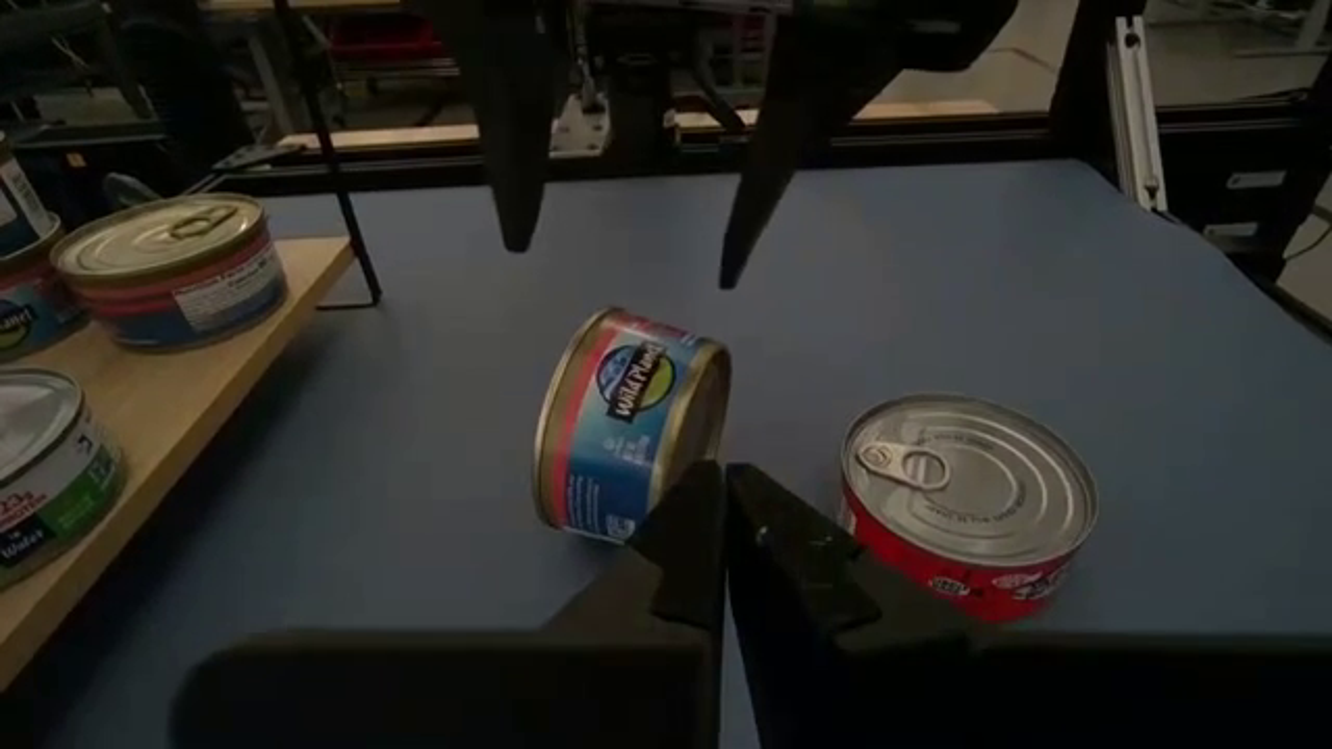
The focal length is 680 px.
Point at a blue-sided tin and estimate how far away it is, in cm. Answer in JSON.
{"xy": [631, 423], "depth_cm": 21.4}
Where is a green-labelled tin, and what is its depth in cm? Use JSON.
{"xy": [63, 471], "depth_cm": 21.2}
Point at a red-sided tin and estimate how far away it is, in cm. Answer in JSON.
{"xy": [968, 489], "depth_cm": 23.8}
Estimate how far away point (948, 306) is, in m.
0.388
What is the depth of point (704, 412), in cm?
23.7
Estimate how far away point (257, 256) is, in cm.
31.8
